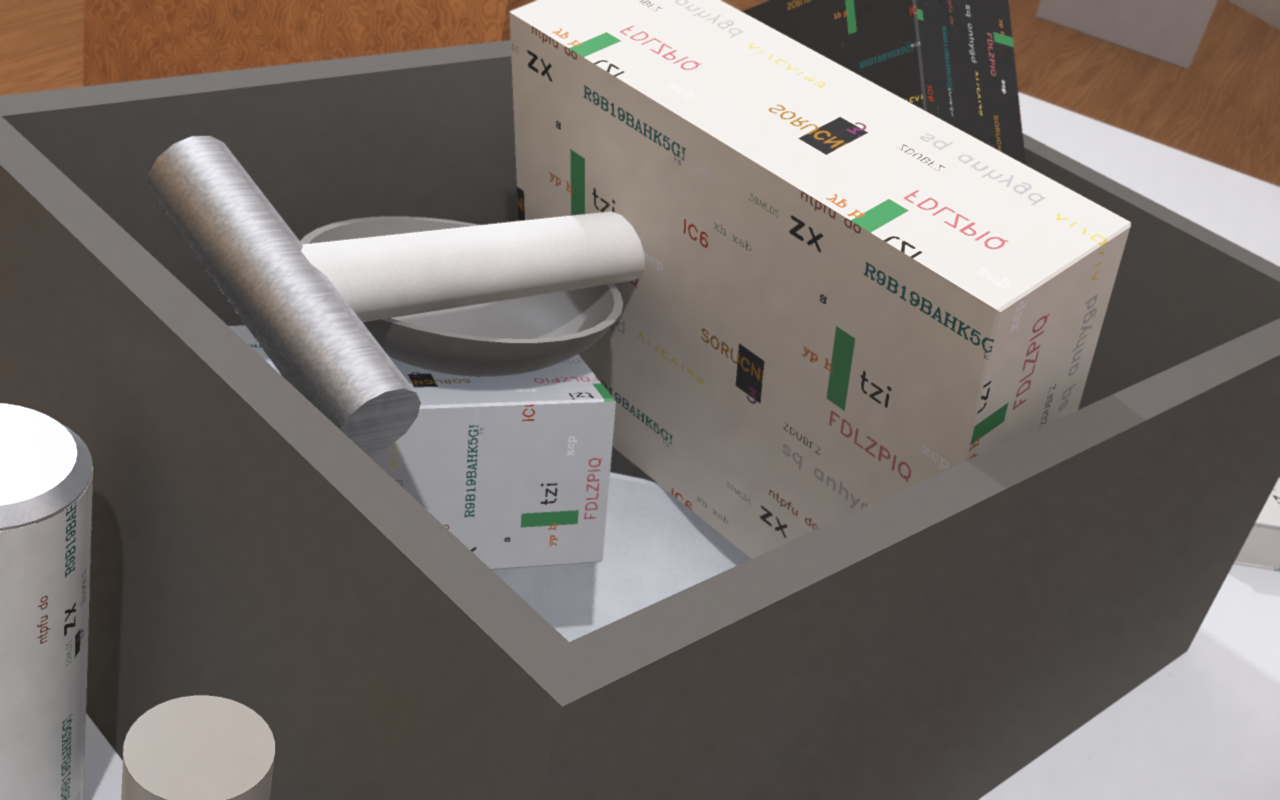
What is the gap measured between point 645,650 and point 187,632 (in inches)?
6.49

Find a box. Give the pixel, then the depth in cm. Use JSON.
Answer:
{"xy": [800, 263], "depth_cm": 47.1}

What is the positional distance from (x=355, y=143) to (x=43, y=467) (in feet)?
0.721

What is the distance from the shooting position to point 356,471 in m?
0.364

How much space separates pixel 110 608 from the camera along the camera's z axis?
472 millimetres

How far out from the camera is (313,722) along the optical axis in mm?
393

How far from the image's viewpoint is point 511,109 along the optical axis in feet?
2.057

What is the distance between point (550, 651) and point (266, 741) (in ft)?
0.202

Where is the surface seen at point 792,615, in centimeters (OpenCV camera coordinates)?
(3.6, 5.1, 36.6)

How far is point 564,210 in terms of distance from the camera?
561 millimetres

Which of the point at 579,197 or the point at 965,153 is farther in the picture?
the point at 579,197

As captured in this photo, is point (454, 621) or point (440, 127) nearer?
point (454, 621)

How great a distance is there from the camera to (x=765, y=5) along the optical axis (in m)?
0.592

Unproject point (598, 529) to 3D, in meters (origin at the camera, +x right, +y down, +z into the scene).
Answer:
(-0.014, 0.043, 0.518)

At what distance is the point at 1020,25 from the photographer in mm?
3702

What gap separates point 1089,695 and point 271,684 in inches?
12.95

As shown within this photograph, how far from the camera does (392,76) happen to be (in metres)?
0.575

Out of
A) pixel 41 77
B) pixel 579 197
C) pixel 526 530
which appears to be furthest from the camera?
pixel 41 77
